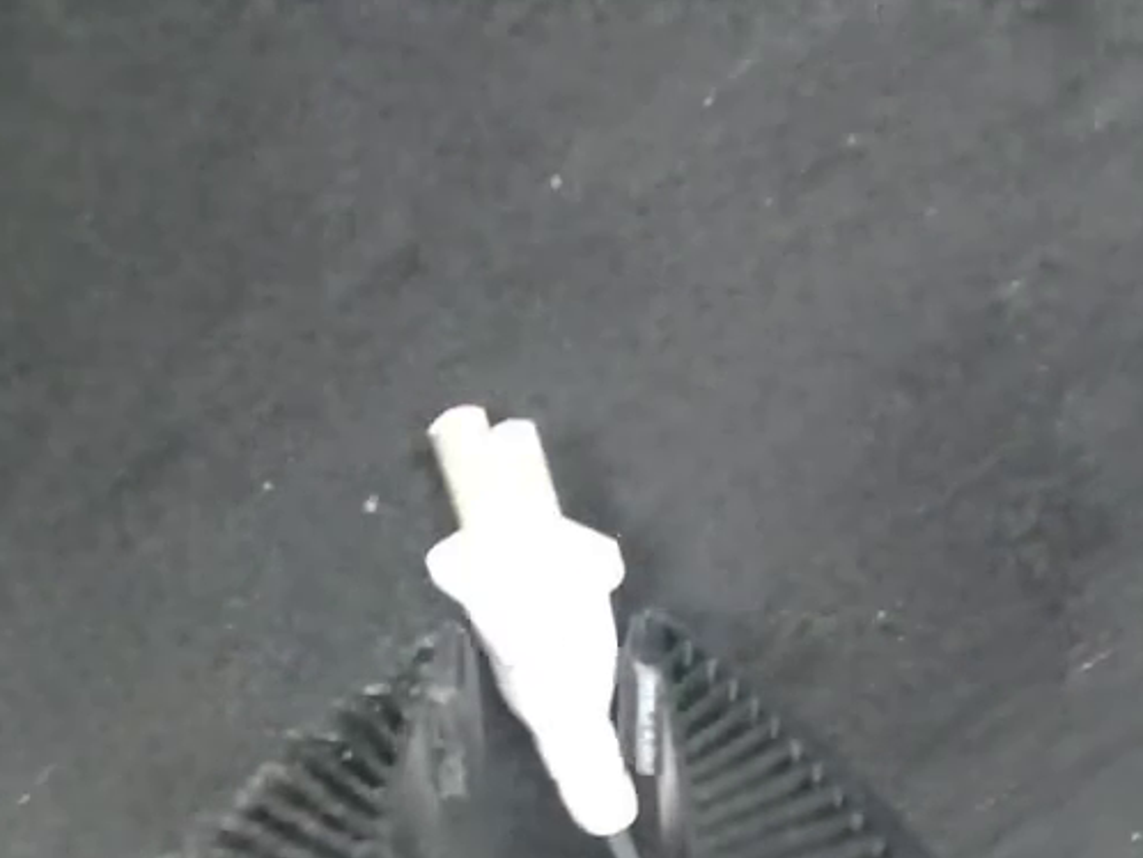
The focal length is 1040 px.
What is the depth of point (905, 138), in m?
0.12
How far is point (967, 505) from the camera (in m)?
0.13
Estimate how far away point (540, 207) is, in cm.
11.5
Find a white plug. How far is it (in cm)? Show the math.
Position in the image: (531, 576)
Endpoints: (484, 650), (623, 569)
Size in the image = sqrt((623 - 484)^2 + (650 - 569)^2) = 161 px
True size ≈ 1.9 cm
Distance = focal length * true size / size in the image = 1040 * 1.9 / 161 = 12.3 cm
